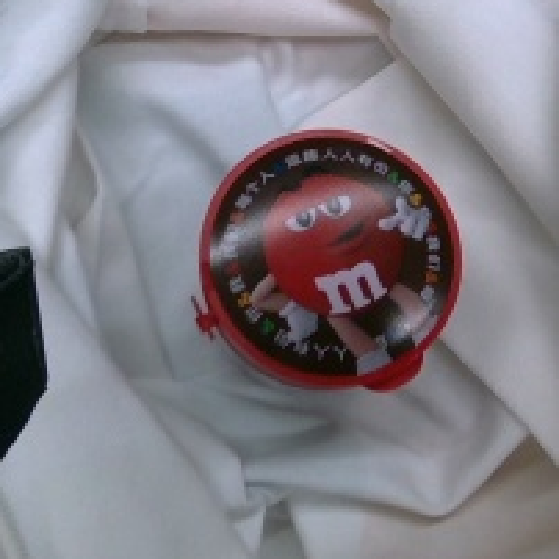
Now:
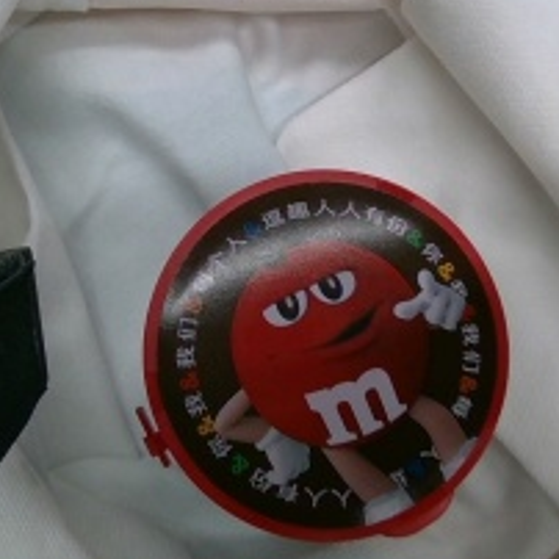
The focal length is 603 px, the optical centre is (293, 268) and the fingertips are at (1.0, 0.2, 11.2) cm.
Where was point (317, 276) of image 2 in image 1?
[324, 198]
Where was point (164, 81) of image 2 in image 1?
[202, 88]
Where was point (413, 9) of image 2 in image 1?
[398, 32]
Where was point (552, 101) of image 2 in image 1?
[505, 101]
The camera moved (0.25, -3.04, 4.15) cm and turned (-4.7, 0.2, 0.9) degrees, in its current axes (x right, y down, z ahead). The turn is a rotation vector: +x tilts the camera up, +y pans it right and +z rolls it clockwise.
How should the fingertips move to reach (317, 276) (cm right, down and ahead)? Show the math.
Match in image 1: (324, 198)
Lens distortion: small
With the camera's turn undone = (324, 198) rotated by (4.7, -0.2, -0.9) degrees = (321, 147)
Shift in y = 147 - 276 = -129 px
Pixels from centre = 147 - 268 = -121 px
Depth = (focal length * move down - pixels from centre * move ahead) / shift = (603 * (-3.04) - (-121) * 4.15) / (-129) = (-1833.12 - (-502.15)) / (-129) = -1330.97 / (-129) = 10.3 cm
Right of the camera = (x - centre x) * depth / focal length = (317 - 293) * 10.3 / 603 = 0.4 cm
Down from the camera = (y - centre y) * depth / focal length = (276 - 268) * 10.3 / 603 = 0.1 cm
From the fingertips = (right, down, depth) - fingertips = (0.4, 0.1, 10.3) - (1.0, 0.2, 11.2) = (-0.6, -0.1, -0.9) cm
Is that point where the fingertips would close? yes
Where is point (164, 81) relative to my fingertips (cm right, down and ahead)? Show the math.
Match in image 1: (202, 88)
Lens distortion: small
With the camera's turn undone = (202, 88) rotated by (4.7, -0.2, -0.9) degrees = (194, 34)
Shift in y = 34 - 81 = -47 px
Pixels from centre = 34 - 268 = -234 px
Depth = (focal length * move down - pixels from centre * move ahead) / shift = (603 * (-3.04) - (-234) * 4.15) / (-47) = (-1833.12 - (-971.1)) / (-47) = -862.02 / (-47) = 18.3 cm
Right of the camera = (x - centre x) * depth / focal length = (164 - 293) * 18.3 / 603 = -3.9 cm
Down from the camera = (y - centre y) * depth / focal length = (81 - 268) * 18.3 / 603 = -5.7 cm
From the fingertips = (right, down, depth) - fingertips = (-3.9, -5.7, 18.3) - (1.0, 0.2, 11.2) = (-4.9, -5.9, 7.1) cm
Is that point where the fingertips would close? no
